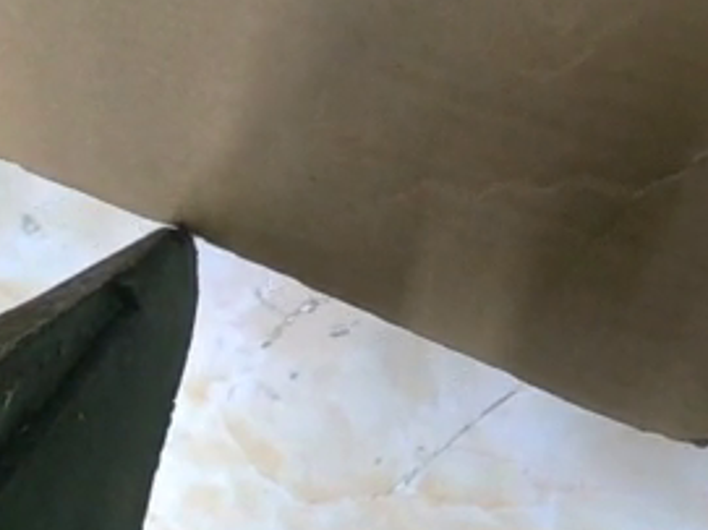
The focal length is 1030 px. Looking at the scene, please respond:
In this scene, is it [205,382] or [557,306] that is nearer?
[557,306]

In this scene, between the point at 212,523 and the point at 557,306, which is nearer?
the point at 557,306

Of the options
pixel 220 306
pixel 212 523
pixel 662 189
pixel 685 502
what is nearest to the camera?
pixel 662 189

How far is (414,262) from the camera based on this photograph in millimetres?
135

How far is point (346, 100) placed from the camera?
130mm

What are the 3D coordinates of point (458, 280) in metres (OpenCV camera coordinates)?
(0.014, 0.002, 0.133)

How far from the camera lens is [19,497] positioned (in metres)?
0.10

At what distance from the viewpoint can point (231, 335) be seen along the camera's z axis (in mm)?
222

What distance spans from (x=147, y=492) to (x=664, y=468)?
10.0 centimetres

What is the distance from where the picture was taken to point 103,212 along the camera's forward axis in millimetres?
223

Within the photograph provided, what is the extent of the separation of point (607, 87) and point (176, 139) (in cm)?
6.0

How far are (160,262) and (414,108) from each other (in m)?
0.04

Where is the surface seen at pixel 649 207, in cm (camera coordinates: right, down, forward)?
(3.5, -0.7, 11.9)

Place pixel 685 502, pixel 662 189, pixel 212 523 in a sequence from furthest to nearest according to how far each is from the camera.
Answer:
pixel 212 523, pixel 685 502, pixel 662 189

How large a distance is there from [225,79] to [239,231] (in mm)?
21

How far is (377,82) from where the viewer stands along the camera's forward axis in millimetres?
127

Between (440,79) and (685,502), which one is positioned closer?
(440,79)

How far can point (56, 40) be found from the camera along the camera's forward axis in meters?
0.14

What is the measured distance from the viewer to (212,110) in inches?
5.45

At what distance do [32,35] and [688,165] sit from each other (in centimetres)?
9.1

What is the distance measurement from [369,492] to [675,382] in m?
0.11

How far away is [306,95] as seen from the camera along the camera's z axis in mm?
132

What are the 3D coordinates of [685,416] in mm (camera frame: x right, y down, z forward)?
(42, 19, 128)
